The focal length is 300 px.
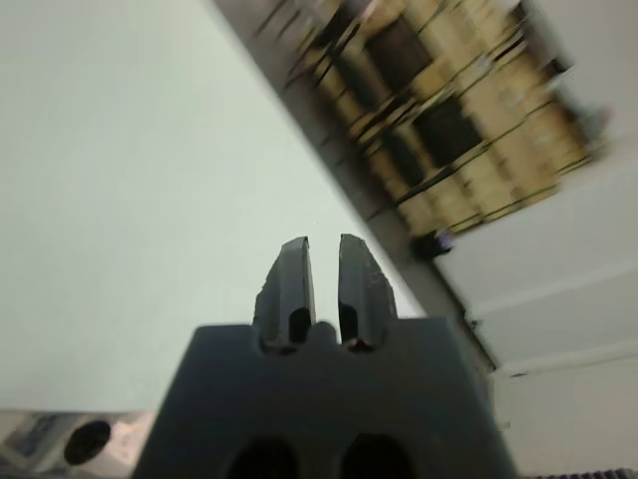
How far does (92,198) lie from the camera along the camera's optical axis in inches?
9.29

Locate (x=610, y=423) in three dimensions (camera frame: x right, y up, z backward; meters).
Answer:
(1.644, -0.980, -1.663)

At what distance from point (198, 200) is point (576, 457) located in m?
2.333

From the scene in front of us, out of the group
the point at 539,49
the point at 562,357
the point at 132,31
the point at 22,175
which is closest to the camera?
the point at 22,175

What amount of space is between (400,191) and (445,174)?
348mm

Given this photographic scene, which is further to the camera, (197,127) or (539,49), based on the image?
(539,49)

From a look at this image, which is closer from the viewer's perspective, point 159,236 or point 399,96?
point 159,236

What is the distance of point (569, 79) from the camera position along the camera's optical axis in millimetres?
1852

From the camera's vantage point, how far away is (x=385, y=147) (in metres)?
2.061

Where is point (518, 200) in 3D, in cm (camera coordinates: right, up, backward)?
(136.1, 40.1, -212.1)

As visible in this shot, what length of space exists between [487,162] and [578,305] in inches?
47.20

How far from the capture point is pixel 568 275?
6.736 feet

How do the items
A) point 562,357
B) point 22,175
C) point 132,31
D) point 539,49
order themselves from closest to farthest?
point 22,175 → point 132,31 → point 539,49 → point 562,357

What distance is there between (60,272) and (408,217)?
2.458m

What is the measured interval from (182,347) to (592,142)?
2.580 m

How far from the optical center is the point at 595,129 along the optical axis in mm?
1855

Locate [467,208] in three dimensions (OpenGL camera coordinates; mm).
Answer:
(1059, 368, -2275)

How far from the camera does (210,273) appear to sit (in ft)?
0.933

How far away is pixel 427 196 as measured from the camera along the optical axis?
2365 mm

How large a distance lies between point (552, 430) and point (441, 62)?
2.529 metres

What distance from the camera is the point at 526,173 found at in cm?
205.1

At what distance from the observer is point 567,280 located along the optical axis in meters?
2.064

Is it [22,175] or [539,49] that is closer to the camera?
[22,175]
